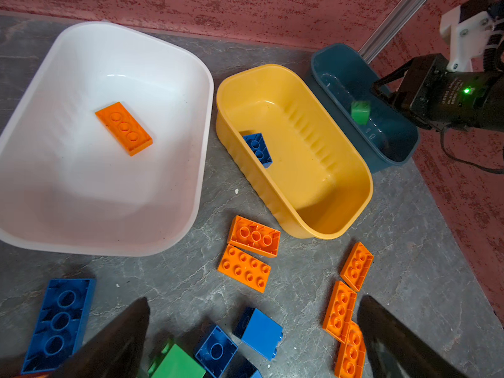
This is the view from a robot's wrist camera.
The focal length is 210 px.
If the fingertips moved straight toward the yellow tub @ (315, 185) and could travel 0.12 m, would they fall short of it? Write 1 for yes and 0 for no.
1
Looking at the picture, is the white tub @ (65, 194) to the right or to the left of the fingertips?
left
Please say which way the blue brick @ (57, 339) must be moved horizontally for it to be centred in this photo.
right
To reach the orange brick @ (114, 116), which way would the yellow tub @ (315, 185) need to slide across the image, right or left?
left
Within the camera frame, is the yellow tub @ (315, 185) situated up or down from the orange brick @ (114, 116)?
down
